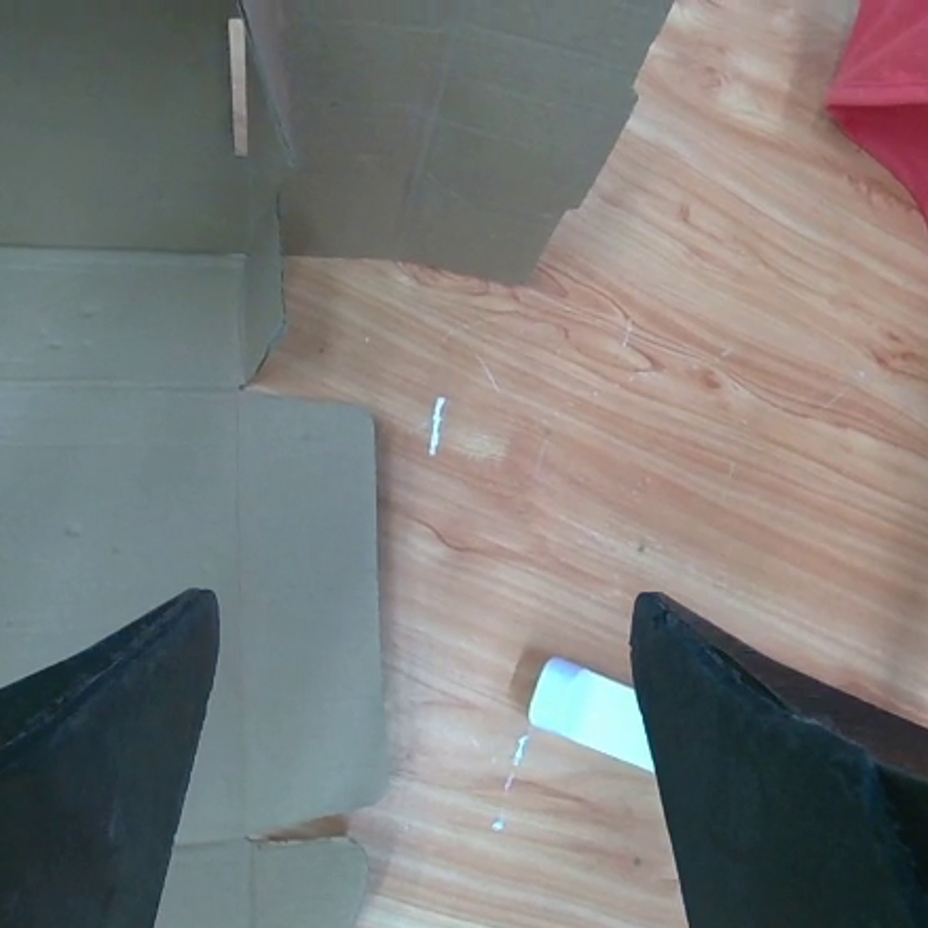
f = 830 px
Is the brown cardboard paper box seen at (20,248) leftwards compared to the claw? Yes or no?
yes
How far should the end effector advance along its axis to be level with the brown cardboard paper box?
approx. 0.214 m
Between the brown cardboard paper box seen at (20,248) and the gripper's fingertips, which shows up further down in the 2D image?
the gripper's fingertips
